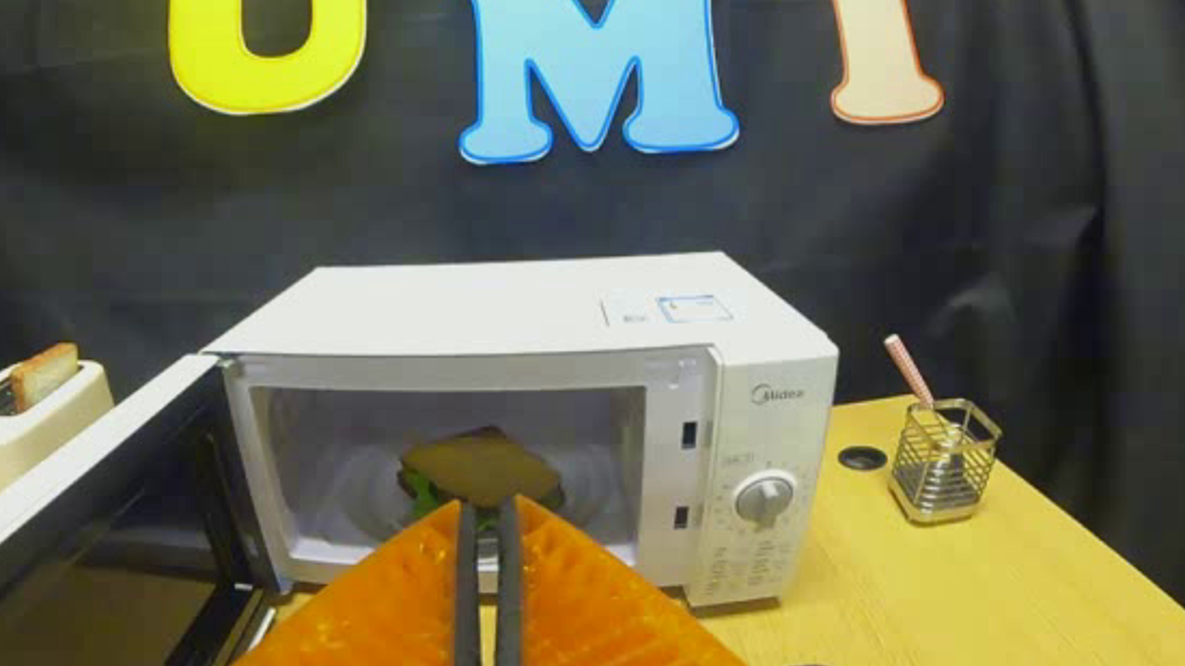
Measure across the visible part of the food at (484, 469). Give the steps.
True size ≈ 12.4 cm
Endpoints: (401, 472), (552, 467)
Apparent size = √((552 - 401)² + (472 - 467)²) = 151 px
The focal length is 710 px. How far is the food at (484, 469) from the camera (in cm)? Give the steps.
Depth = focal length · true size / apparent size = 710 · 12.4 / 151 = 58.3 cm
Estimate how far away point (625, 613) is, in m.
0.095
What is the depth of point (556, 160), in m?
0.830
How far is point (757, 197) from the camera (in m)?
0.815
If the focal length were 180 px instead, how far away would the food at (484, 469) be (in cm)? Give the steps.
Depth = focal length · true size / apparent size = 180 · 12.4 / 151 = 14.8 cm
